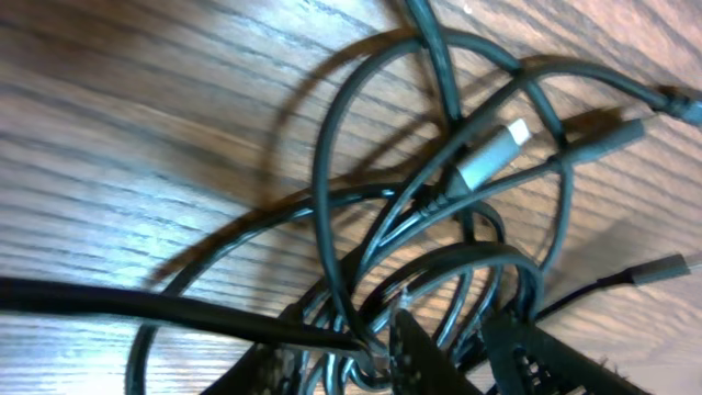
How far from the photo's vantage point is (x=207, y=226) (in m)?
0.097

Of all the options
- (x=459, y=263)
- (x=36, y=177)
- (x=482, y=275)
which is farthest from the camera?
(x=482, y=275)

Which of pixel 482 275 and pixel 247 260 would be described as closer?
pixel 247 260

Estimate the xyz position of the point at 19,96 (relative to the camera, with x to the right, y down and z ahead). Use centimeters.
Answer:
(-6.4, -2.0, 6.7)

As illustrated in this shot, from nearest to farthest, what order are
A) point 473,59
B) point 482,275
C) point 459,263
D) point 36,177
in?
1. point 36,177
2. point 473,59
3. point 459,263
4. point 482,275

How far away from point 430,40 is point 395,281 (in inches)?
2.86

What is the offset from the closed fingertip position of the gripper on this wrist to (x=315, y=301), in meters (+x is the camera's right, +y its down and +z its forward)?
(-0.011, 0.000, 0.023)

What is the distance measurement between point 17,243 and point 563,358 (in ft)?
0.628

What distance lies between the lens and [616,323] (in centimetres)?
26.1

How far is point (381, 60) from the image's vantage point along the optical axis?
0.088m

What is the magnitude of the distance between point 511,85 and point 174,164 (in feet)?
0.314

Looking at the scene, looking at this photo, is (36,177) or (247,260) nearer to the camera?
(36,177)

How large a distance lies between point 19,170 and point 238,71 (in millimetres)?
50

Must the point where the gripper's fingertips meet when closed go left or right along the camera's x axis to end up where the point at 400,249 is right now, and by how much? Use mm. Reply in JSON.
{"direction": "right", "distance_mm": 19}

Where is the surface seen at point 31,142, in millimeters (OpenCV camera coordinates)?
(-66, -11, 72)

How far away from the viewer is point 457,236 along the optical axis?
0.138 metres

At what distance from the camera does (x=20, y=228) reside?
80 millimetres

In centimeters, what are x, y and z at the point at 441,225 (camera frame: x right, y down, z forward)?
(3.3, 1.0, 13.1)

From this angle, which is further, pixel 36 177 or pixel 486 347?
pixel 486 347

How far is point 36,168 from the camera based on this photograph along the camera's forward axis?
2.95 inches

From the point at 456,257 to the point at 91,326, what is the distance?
11.3 centimetres

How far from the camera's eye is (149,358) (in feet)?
0.380

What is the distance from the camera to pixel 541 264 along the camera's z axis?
17.2cm

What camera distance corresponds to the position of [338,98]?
0.090m

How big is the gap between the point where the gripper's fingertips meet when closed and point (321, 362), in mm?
42

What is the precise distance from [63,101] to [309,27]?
0.052 meters

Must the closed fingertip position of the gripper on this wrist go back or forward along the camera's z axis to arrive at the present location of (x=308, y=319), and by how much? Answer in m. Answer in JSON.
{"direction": "forward", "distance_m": 0.025}
